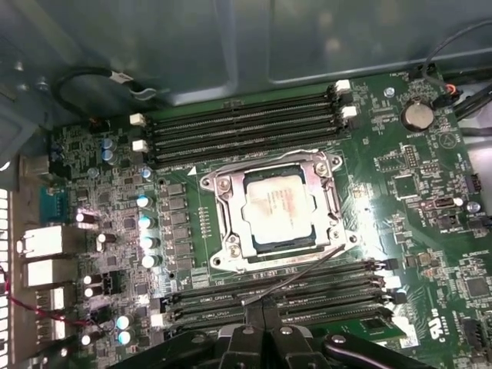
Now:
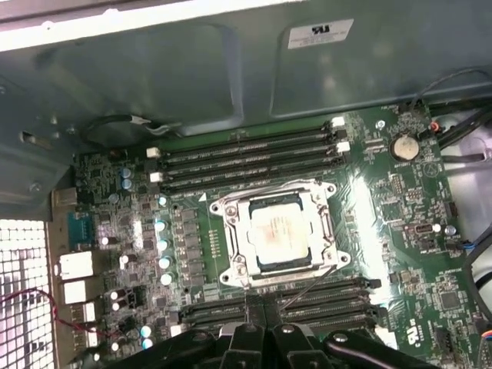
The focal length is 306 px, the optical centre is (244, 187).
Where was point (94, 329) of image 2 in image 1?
[61, 318]
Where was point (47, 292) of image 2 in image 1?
[5, 270]
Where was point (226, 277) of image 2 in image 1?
[217, 260]
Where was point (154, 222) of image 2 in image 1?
[136, 198]
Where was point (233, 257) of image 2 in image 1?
[225, 237]
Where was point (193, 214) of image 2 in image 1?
[181, 188]
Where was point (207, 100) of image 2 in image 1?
[195, 52]
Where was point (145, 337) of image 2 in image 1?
[122, 330]
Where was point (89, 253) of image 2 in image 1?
[59, 228]
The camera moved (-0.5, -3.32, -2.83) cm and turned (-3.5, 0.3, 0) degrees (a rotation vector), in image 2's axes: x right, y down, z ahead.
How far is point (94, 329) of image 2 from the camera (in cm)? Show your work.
Same point in image 1: (61, 318)
Lens distortion: small
Without the rotation = (61, 318) rotated by (3.5, -0.3, 0) degrees = (63, 297)
Shift in y = 297 − 329 = -32 px
Pixels from centre = 297 − 187 = 110 px
Depth = (focal length × move down − pixels from centre × move ahead) ÷ shift = (306 × (-3.32) − 110 × (-2.83)) ÷ (-32) = (-1015.92 − (-311.3)) ÷ (-32) = -704.62 ÷ (-32) = 22.0 cm
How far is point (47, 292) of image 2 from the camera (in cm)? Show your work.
Same point in image 1: (5, 270)
Lens distortion: small
Without the rotation = (5, 270) rotated by (3.5, -0.3, 0) degrees = (6, 251)
Shift in x = 6 − 47 = -41 px
Pixels from centre = 6 − 244 = -238 px
Depth = (focal length × move right − pixels from centre × move ahead) ÷ shift = (306 × (-0.5) − (-238) × (-2.83)) ÷ (-41) = (-153 − 673.54) ÷ (-41) = -826.54 ÷ (-41) = 20.2 cm
